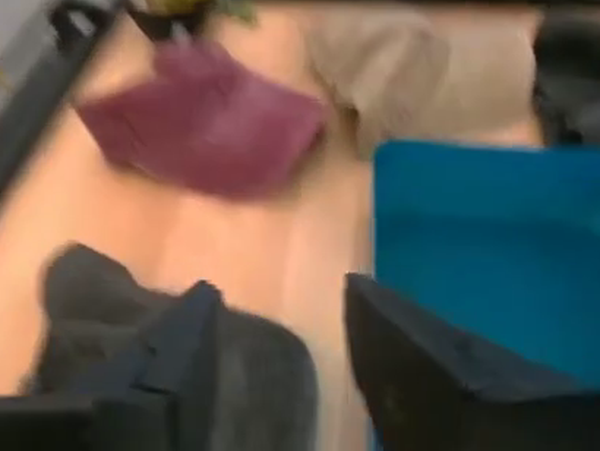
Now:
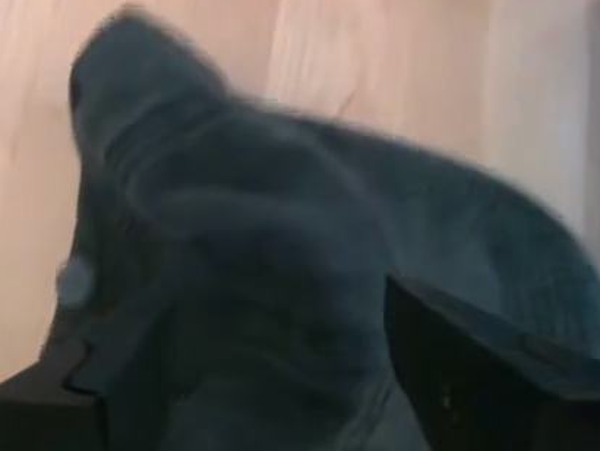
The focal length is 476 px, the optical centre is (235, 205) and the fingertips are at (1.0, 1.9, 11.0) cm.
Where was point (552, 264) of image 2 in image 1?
[283, 365]
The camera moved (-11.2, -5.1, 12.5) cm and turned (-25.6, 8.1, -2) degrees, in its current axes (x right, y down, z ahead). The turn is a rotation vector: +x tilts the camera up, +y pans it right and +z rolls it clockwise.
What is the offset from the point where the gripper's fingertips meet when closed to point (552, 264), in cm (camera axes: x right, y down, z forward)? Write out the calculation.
Same point in image 1: (283, 365)
Lens distortion: small
Corrected for the turn = (283, 365) rotated by (25.6, -8.1, 2) degrees = (212, 146)
Parallax in x = 212 - 552 = -340 px
Pixels from centre = 212 - 235 = -23 px
Depth = (focal length * move right - pixels from centre * move ahead) / parallax = (476 * (-11.2) - (-23) * 12.5) / (-340) = (-5331.2 - (-287.5)) / (-340) = -5043.7 / (-340) = 14.8 cm
Right of the camera = (x - centre x) * depth / focal length = (552 - 235) * 14.8 / 476 = 9.9 cm
Down from the camera = (y - centre y) * depth / focal length = (264 - 205) * 14.8 / 476 = 1.8 cm
From the fingertips = (right, down, depth) - fingertips = (9.9, 1.8, 14.8) - (1.0, 1.9, 11.0) = (8.9, -0.1, 3.8) cm
If I closed now, would that point be between the fingertips? no
